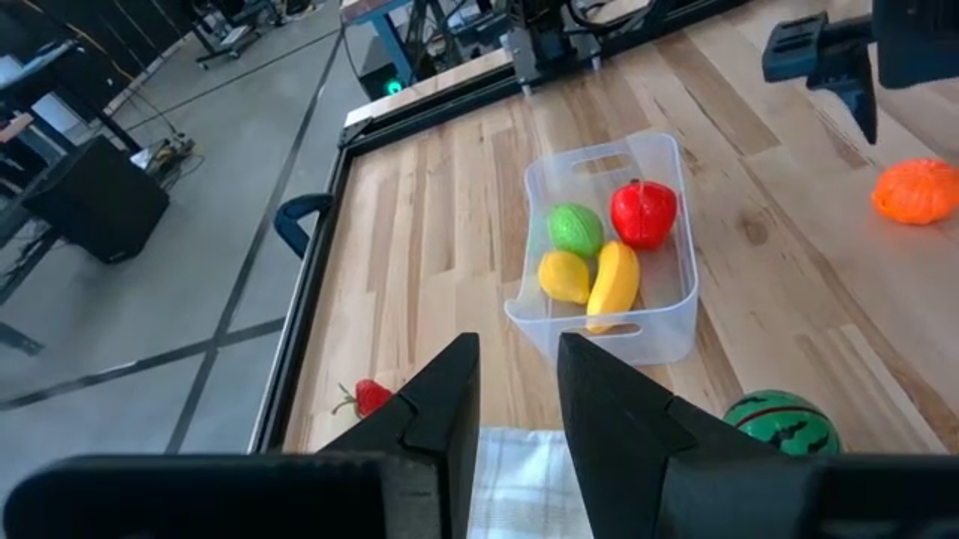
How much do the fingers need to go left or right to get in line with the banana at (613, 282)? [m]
Close to 0.095 meters right.
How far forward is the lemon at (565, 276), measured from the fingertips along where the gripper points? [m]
Around 0.288 meters forward.
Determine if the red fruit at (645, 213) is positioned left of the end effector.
No.
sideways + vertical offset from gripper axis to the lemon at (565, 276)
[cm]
Aligning the claw with the lemon at (565, 276) in the tool frame takes 5.8 centimeters right and 8.6 centimeters down.
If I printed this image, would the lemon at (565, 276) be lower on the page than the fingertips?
No.
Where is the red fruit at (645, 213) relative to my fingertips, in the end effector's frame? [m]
It's 0.121 meters right, 0.033 meters down and 0.293 meters forward.
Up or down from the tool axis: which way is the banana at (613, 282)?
In the gripper's own frame, pointing straight at the banana at (613, 282) requires the gripper to move down.
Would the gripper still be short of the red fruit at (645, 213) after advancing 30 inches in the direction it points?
No.
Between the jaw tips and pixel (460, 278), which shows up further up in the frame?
In the frame, pixel (460, 278) appears further up.
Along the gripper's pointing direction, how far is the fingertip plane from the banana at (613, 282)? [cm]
The banana at (613, 282) is 27.2 centimeters ahead.
